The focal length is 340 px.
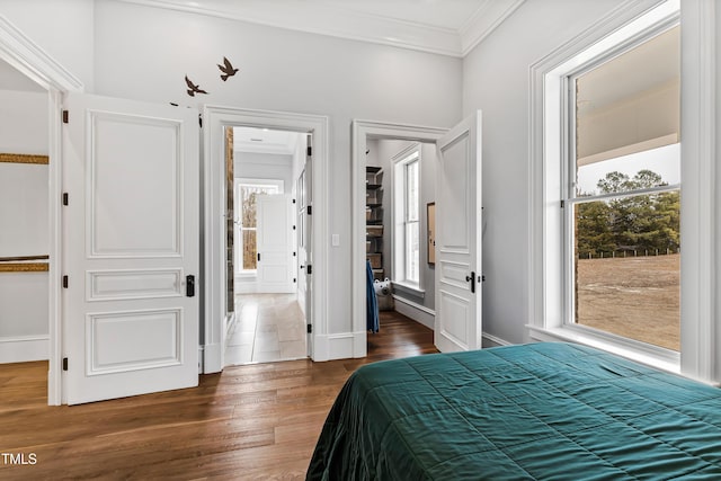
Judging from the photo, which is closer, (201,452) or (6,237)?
(201,452)

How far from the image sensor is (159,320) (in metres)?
2.62

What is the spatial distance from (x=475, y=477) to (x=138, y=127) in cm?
297

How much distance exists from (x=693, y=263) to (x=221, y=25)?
12.1ft

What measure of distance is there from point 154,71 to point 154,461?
282 centimetres

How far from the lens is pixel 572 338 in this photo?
2357mm

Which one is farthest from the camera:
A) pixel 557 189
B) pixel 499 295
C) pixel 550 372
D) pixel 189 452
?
pixel 499 295

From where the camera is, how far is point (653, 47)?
2014mm

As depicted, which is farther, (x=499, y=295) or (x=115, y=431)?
(x=499, y=295)

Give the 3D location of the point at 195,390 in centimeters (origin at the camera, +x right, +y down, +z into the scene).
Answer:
(-126, 115, 262)

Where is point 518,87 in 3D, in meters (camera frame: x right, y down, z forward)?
(1.31, -1.27, 2.83)

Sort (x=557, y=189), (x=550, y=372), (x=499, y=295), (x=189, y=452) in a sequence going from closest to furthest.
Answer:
1. (x=550, y=372)
2. (x=189, y=452)
3. (x=557, y=189)
4. (x=499, y=295)

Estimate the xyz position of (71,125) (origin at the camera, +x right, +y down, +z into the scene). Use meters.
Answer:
(-2.01, -0.80, 2.38)

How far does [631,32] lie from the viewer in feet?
6.75

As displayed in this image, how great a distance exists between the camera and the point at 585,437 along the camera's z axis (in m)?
0.88

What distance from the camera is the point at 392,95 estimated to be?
3.41m

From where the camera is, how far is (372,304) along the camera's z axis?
12.1ft

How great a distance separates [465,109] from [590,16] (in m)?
1.43

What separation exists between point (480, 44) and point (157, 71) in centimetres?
293

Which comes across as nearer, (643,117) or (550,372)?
(550,372)

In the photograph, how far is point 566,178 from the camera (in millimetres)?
2582

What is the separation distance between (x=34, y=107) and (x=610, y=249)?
511 cm

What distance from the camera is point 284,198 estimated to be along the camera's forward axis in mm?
7516
